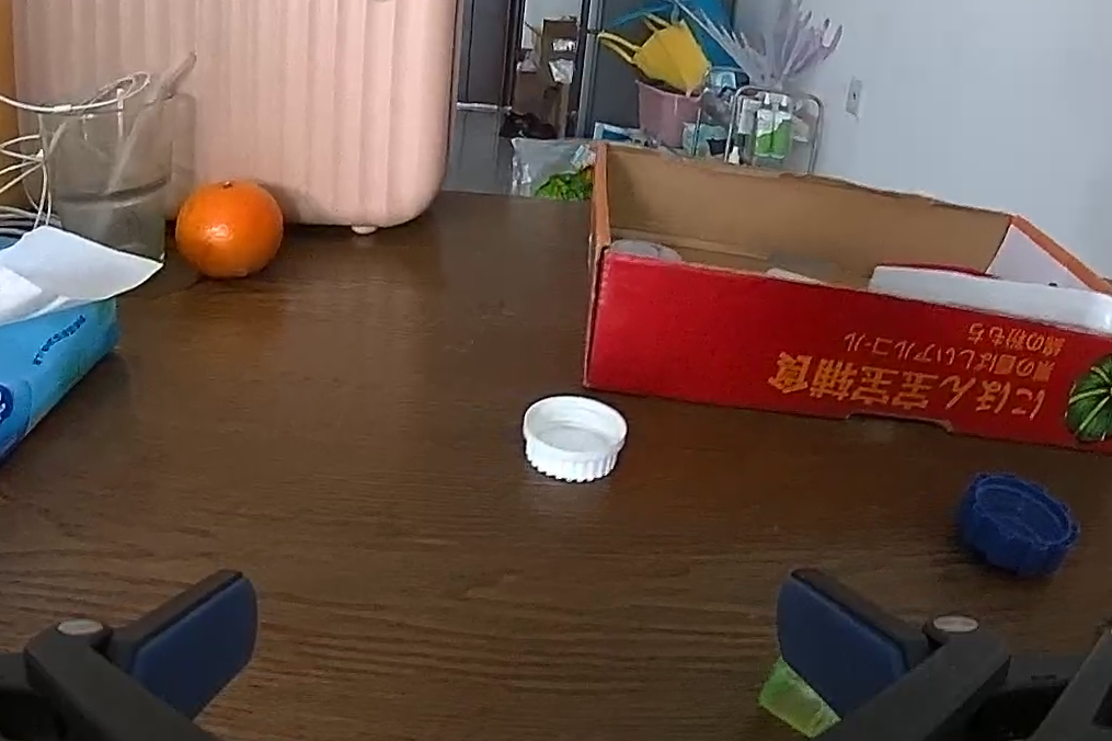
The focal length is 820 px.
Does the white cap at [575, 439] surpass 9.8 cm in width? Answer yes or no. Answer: No.
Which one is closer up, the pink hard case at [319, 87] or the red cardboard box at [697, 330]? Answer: red cardboard box
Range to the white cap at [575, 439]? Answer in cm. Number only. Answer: 32.2
